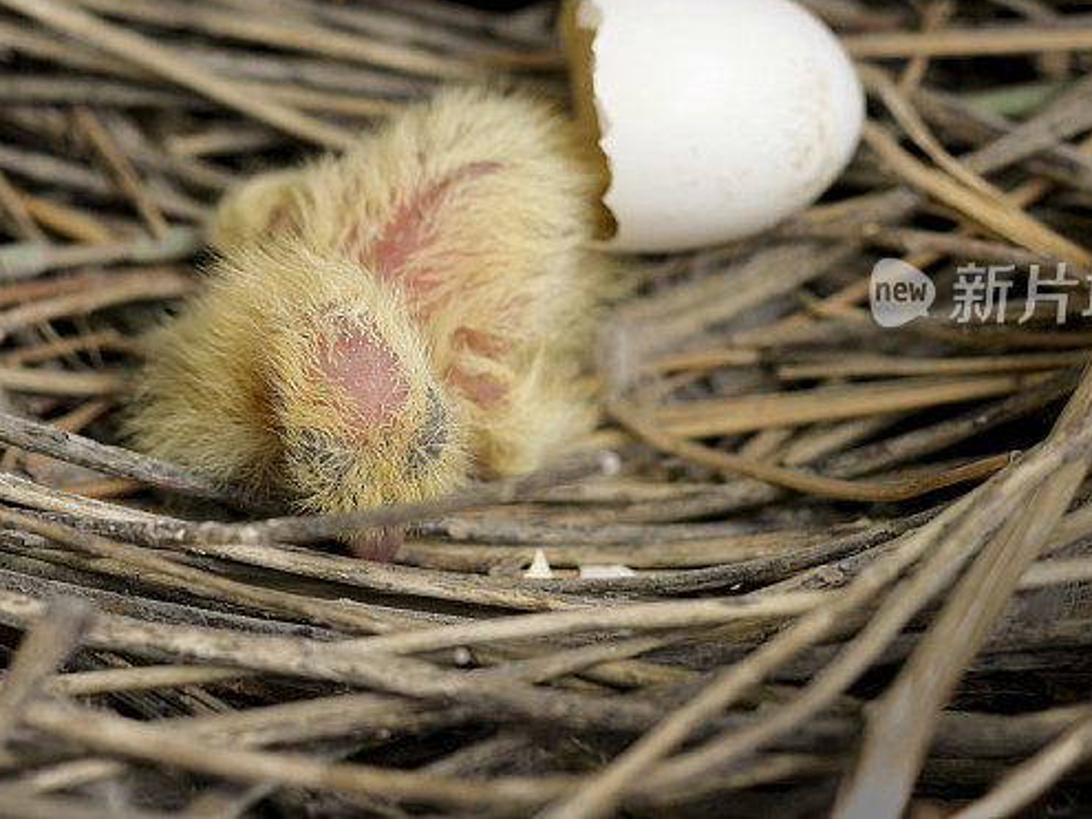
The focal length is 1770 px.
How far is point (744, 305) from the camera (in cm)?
17.8
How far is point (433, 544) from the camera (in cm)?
16.2
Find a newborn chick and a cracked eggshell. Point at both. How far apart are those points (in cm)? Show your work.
Newborn chick: at (391, 314), depth ≈ 15.8 cm
Cracked eggshell: at (704, 100), depth ≈ 16.6 cm
Difference across the image ≈ 3.5 cm
Depth difference = 16.6 - 15.8 = 0.8 cm
Total distance = √(difference across the image² + depth difference²) = √(3.5² + 0.8²) = 3.6 cm
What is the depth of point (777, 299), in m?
0.181
